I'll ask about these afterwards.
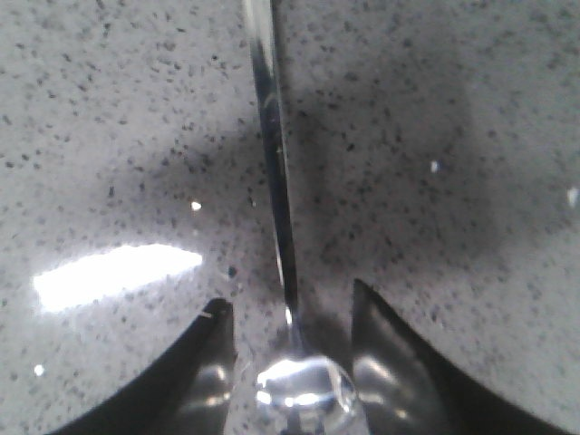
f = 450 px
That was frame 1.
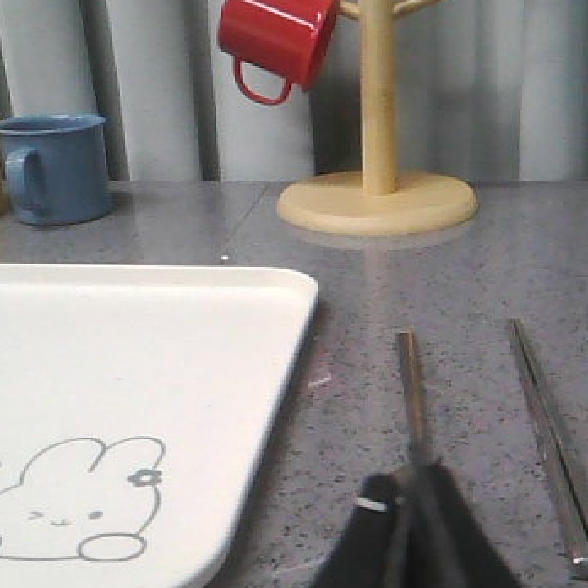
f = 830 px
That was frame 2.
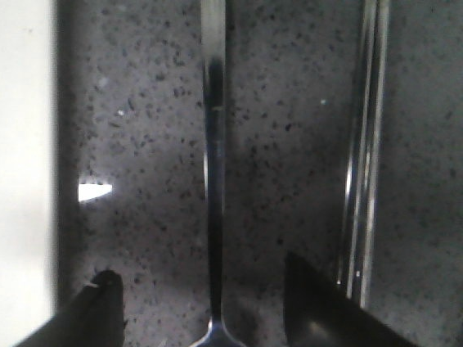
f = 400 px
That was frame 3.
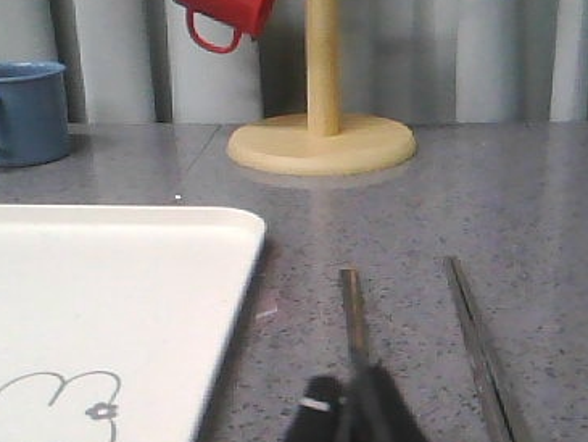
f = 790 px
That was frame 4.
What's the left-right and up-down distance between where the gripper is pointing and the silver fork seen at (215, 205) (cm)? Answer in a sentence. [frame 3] I'd say 0.3 centimetres to the right and 1.3 centimetres up.
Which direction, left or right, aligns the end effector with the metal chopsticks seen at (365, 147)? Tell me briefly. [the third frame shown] Right, as far as I can tell.
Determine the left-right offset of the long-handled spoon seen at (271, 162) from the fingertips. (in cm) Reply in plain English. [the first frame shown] Roughly 0.8 centimetres to the left for the long-handled spoon seen at (271, 162).
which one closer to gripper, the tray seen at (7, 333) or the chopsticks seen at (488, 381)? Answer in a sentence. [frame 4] That's the chopsticks.
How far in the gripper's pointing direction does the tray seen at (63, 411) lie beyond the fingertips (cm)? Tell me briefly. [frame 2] About 20.3 centimetres, forward only.
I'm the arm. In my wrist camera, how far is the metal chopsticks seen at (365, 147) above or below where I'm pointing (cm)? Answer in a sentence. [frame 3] Moving 3.3 centimetres up aligns it.
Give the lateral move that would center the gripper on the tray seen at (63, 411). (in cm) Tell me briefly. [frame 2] 13.9 centimetres to the left, approximately.
